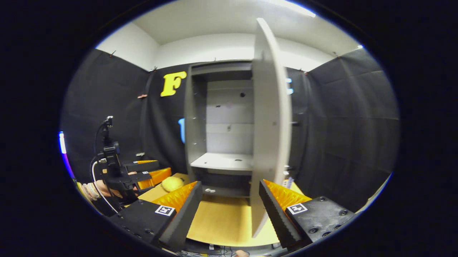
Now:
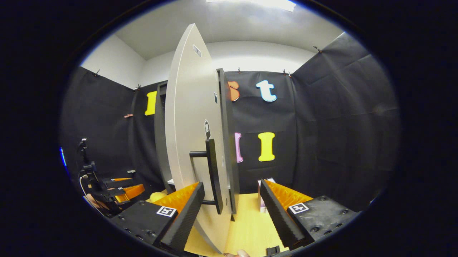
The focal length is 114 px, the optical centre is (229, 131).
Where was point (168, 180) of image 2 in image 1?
[191, 163]
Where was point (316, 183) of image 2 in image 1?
[320, 176]
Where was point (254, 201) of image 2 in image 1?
hidden
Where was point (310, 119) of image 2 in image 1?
[321, 115]
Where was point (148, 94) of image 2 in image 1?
[165, 76]
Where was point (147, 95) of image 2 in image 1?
[164, 76]
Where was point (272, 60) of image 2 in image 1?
[290, 55]
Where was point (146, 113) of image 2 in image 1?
[161, 94]
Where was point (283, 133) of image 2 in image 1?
[296, 125]
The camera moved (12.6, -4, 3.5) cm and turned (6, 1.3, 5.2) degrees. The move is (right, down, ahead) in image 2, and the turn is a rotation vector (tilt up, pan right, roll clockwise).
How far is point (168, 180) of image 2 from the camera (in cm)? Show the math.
In image 1: (191, 163)
Lens distortion: too large to triangulate
Depth ~ 47.5 cm
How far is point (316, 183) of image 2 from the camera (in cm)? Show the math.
In image 1: (320, 176)
Lens distortion: too large to triangulate
Depth ~ 70.6 cm
